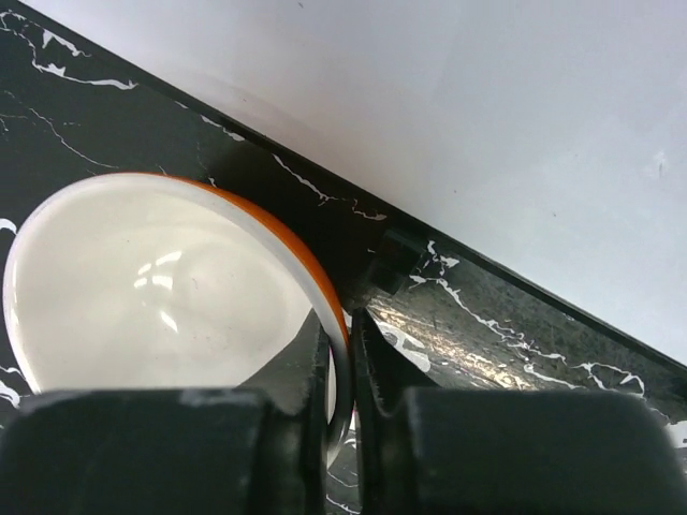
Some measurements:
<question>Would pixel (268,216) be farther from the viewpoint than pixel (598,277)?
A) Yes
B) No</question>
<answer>A</answer>
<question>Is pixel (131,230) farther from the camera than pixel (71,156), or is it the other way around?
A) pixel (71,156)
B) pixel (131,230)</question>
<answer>A</answer>
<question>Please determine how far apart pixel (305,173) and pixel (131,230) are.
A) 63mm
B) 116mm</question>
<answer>A</answer>
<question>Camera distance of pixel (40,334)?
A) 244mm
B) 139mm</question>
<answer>B</answer>
